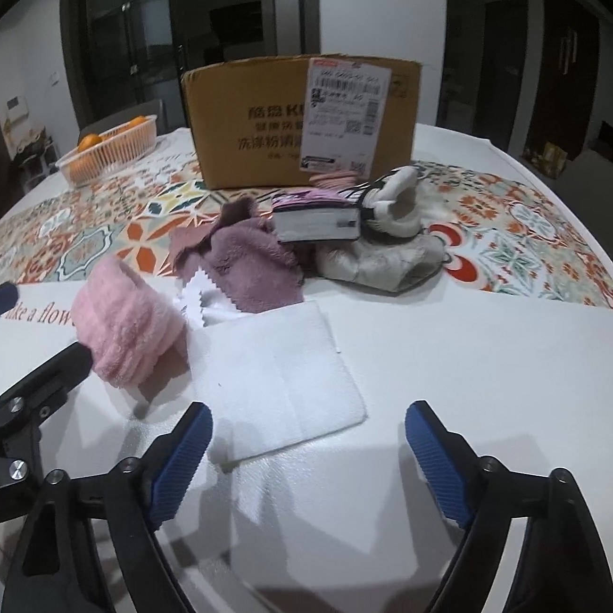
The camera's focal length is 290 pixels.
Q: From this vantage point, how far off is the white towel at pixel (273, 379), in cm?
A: 14.9
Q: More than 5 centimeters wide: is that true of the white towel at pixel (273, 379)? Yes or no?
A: yes
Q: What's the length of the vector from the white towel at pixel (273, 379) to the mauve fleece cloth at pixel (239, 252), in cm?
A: 9.5
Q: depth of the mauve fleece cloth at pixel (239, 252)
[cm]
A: 19.3
